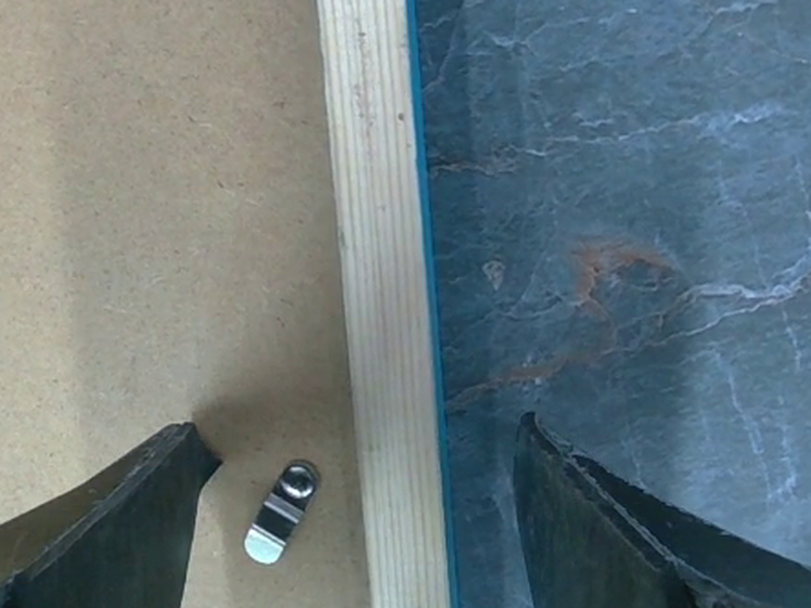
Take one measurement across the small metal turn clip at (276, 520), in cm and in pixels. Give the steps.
Physical size ≈ 2.3 cm
Endpoints: (255, 561), (307, 463)
Size in the image = sqrt((307 - 255)^2 + (561 - 463)^2) = 111 px
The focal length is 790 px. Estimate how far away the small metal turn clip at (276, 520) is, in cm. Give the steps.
Depth = focal length * physical size / size in the image = 790 * 2.3 / 111 = 16.4 cm
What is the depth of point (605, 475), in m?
0.111
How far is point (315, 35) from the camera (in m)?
0.140
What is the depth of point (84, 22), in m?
0.143
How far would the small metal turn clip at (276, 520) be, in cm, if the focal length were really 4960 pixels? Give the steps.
Depth = focal length * physical size / size in the image = 4960 * 2.3 / 111 = 102.8 cm
